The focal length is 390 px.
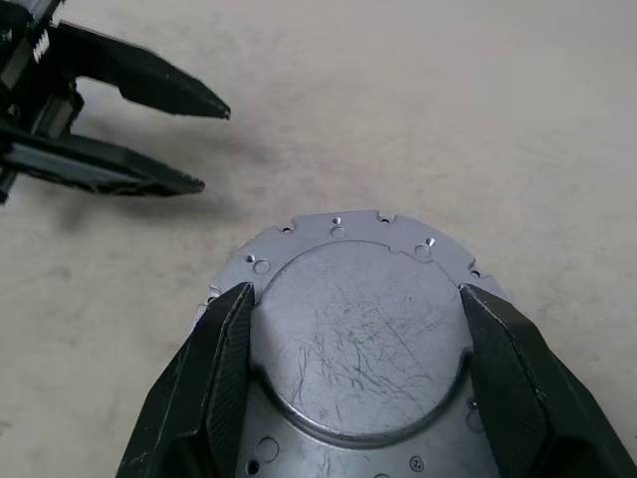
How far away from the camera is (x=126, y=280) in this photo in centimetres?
13.9

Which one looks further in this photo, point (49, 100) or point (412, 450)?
point (49, 100)

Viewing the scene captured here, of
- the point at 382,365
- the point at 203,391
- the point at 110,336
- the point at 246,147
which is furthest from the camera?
the point at 246,147

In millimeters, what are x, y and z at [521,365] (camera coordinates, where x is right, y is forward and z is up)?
(38, 72, -23)

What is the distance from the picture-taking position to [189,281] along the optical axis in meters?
0.140

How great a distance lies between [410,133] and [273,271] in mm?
102

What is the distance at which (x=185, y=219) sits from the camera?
156mm

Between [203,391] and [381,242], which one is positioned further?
[381,242]

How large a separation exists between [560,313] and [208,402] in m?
0.118

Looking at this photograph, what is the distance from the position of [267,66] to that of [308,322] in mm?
165

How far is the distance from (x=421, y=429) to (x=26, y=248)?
0.155 meters

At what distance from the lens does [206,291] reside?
0.137 metres

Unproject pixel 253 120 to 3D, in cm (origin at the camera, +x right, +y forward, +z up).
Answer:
(-2.9, 19.0, 5.7)

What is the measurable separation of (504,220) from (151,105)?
0.142 meters

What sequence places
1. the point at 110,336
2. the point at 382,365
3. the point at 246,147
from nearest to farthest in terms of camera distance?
1. the point at 382,365
2. the point at 110,336
3. the point at 246,147

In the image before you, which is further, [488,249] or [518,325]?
[488,249]

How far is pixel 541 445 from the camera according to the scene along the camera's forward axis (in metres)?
0.063

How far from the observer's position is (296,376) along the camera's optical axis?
93 millimetres

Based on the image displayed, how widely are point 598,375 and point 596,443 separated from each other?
0.240 ft

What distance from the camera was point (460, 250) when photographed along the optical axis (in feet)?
0.389

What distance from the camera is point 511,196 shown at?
154 millimetres

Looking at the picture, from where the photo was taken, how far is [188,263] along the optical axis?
0.472 feet

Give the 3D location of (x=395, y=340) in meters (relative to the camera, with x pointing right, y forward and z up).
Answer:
(0.021, 0.099, -0.026)
